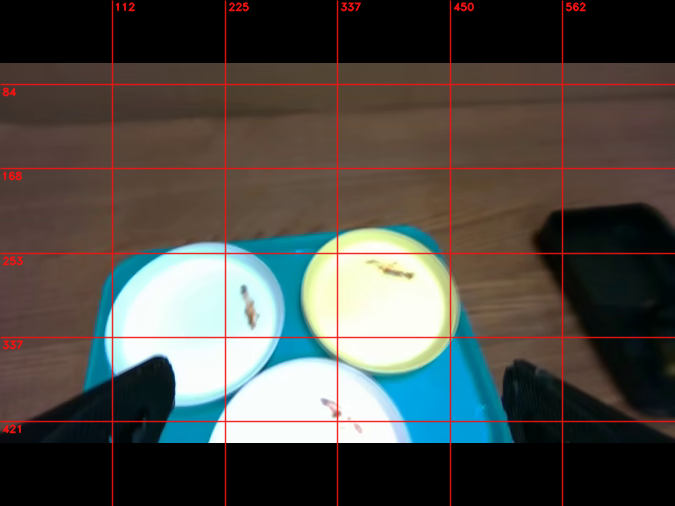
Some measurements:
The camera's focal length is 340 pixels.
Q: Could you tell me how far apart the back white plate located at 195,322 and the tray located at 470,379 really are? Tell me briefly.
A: Roughly 31.9 cm in a straight line.
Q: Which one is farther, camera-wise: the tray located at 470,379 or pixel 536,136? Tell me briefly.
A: Probably pixel 536,136.
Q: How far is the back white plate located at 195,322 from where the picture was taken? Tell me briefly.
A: Estimated at 38.9 cm.
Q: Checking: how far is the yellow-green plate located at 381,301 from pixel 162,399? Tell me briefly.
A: It comes to 35.1 cm.
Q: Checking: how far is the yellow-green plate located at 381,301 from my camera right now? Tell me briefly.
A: About 42.6 cm.
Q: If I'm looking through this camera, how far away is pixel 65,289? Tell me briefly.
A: Maybe 40.0 cm.
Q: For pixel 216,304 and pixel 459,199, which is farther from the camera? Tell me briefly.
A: Probably pixel 459,199.
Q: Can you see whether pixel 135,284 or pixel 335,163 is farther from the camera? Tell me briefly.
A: Probably pixel 335,163.
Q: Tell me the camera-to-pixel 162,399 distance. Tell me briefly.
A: Depth: 9.0 cm.
